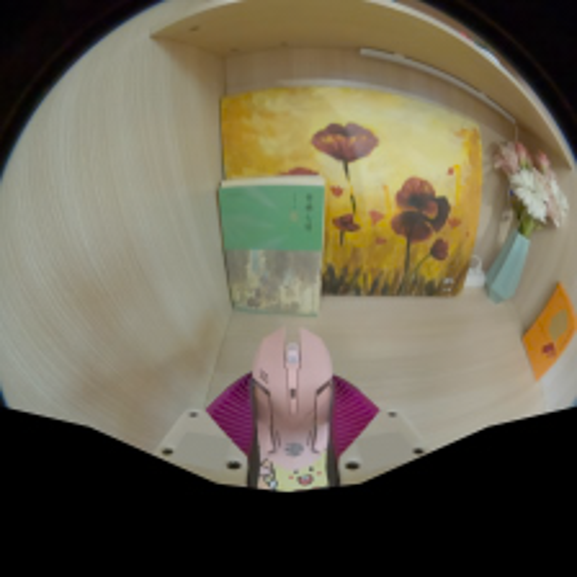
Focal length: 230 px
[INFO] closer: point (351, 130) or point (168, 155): point (168, 155)
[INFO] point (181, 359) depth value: 250 mm
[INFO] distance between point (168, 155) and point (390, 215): 348 mm
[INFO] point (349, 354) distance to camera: 354 mm
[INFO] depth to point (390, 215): 349 mm
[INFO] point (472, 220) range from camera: 316 mm
